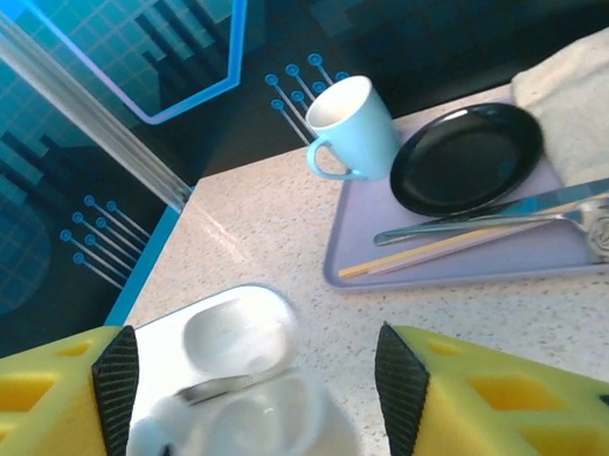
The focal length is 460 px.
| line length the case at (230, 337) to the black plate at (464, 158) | 43 centimeters. |
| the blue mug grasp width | 10 centimeters. |
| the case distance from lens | 11 centimeters. |
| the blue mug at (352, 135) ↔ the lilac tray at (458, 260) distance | 17 centimeters. |
